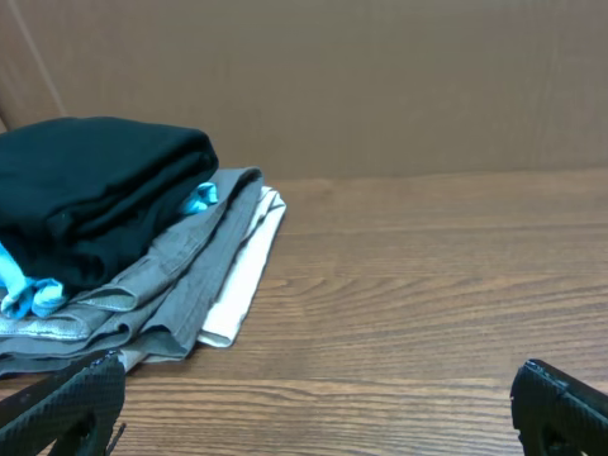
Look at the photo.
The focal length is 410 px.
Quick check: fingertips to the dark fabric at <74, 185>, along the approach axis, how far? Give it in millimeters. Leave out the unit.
229
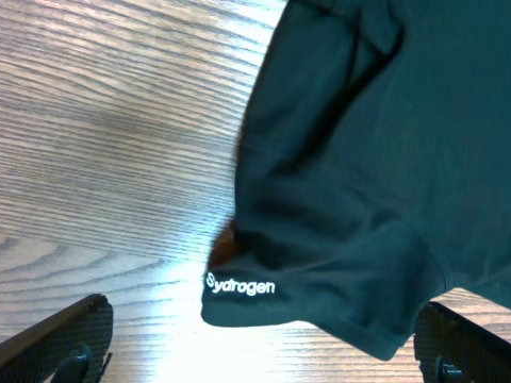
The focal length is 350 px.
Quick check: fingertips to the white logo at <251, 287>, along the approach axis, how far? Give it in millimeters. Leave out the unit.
110
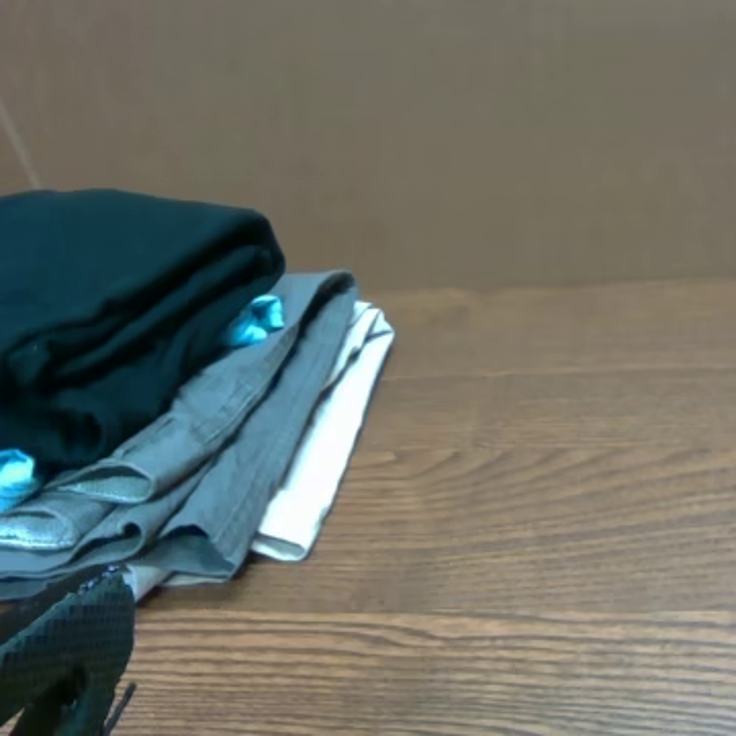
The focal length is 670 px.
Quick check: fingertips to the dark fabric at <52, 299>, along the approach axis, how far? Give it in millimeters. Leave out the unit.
229
